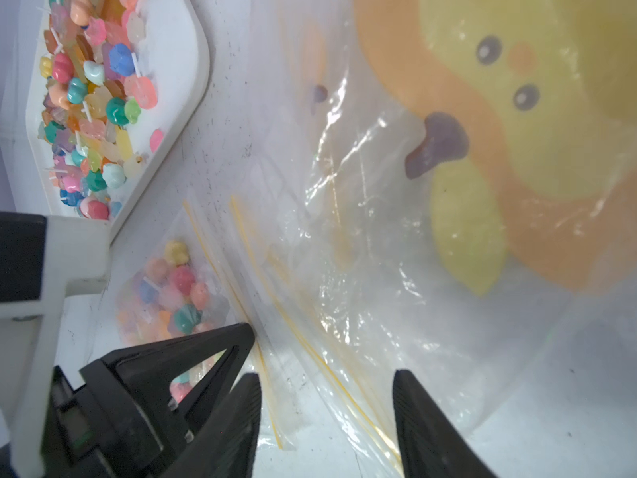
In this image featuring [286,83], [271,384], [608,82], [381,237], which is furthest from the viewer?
[271,384]

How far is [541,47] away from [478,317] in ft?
0.321

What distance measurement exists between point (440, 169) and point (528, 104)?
0.117ft

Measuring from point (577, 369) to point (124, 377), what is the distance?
0.193 m

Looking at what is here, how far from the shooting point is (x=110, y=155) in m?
0.276

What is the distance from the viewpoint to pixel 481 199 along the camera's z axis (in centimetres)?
10.9

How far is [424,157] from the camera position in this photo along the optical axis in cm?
11.8

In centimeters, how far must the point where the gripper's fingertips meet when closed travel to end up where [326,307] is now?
6.5

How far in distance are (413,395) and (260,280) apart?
0.131 metres

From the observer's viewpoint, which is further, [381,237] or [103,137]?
[103,137]

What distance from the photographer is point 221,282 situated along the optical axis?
0.703 feet

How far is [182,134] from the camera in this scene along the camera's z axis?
0.720 ft

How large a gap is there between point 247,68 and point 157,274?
7.79 inches

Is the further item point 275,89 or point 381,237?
point 275,89

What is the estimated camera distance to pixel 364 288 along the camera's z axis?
144 mm

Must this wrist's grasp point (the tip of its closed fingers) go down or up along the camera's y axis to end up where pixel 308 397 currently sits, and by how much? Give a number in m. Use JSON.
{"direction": "down", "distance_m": 0.048}

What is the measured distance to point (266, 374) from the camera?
19.8 centimetres

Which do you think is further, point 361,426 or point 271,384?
point 271,384

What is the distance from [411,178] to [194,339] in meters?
0.151

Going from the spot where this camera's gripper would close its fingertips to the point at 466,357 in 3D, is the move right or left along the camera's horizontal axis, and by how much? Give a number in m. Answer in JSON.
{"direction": "right", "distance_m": 0.065}

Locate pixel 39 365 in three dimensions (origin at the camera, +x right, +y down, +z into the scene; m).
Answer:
(-0.107, 0.045, 0.105)

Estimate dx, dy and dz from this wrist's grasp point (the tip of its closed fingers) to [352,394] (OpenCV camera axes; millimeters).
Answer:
(18, 36, 62)

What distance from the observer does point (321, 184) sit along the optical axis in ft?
0.493

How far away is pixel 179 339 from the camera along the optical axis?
0.542 feet

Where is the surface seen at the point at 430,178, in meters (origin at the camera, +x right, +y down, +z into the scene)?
(0.050, -0.025, 0.119)

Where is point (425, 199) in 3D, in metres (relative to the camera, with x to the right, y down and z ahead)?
(0.049, -0.017, 0.121)

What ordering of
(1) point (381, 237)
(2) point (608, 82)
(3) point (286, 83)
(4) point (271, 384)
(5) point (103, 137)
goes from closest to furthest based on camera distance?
(2) point (608, 82) < (1) point (381, 237) < (3) point (286, 83) < (4) point (271, 384) < (5) point (103, 137)
